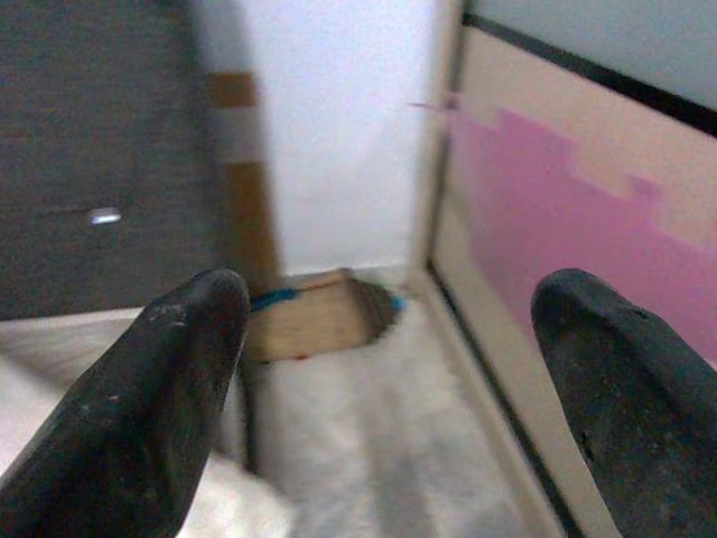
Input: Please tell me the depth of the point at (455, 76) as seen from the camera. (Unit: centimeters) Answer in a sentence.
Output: The point at (455, 76) is at a depth of 89.5 cm.
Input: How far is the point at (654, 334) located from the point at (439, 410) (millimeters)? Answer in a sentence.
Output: The distance from the point at (654, 334) to the point at (439, 410) is 989 mm.
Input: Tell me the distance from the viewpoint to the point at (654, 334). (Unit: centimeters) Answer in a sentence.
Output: In camera coordinates, the point at (654, 334) has a depth of 7.0 cm.
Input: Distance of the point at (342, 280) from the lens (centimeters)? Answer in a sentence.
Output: Relative to the camera, the point at (342, 280) sits at a depth of 116.1 cm.
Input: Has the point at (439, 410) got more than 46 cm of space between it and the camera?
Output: Yes
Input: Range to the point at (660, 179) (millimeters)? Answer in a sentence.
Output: The point at (660, 179) has a depth from the camera of 460 mm.
